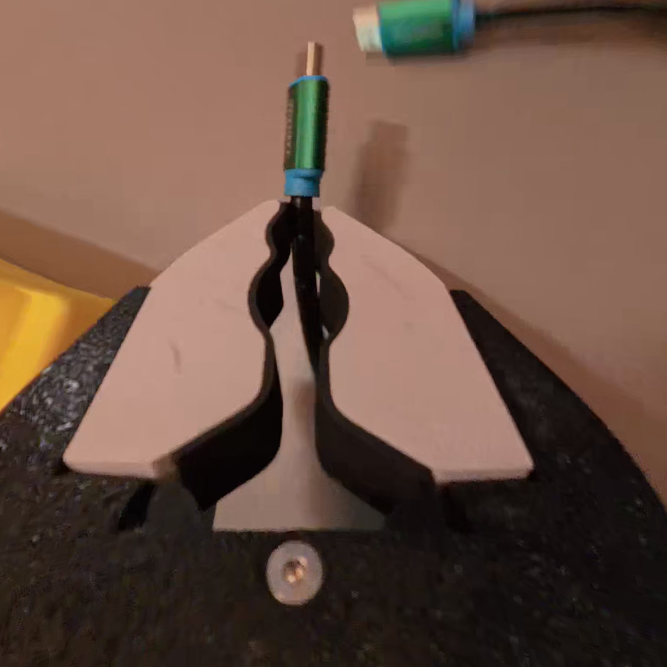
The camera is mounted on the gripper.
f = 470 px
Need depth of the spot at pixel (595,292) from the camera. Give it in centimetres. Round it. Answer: 15 centimetres
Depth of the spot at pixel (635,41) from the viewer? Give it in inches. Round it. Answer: 6 inches
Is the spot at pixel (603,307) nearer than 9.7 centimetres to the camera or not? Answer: no
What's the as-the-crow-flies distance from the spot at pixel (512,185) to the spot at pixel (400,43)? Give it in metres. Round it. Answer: 0.06 metres
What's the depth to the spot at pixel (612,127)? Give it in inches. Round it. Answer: 6 inches
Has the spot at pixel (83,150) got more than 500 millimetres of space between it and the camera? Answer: no
